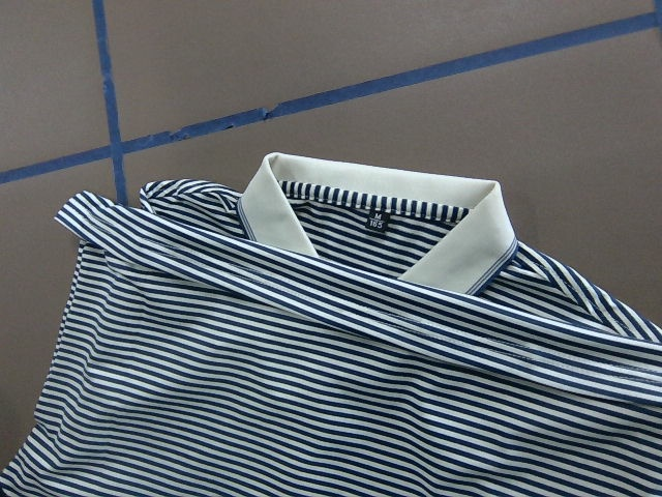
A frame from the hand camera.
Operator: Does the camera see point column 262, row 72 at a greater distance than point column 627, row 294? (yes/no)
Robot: Yes
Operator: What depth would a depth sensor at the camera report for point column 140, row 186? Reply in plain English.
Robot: Approximately 14.4 inches.
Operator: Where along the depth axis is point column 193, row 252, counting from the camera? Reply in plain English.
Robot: It's 13.0 inches away.
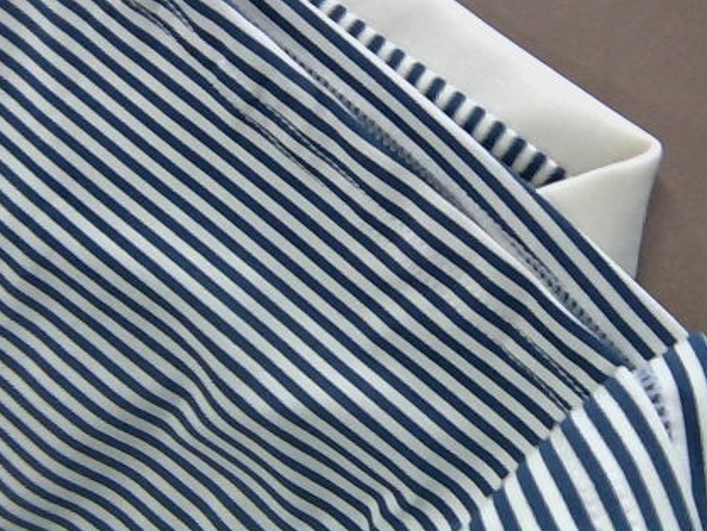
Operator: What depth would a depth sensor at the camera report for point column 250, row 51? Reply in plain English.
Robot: Approximately 8.4 inches.
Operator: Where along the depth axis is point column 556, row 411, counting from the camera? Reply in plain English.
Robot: It's 7.8 inches away.
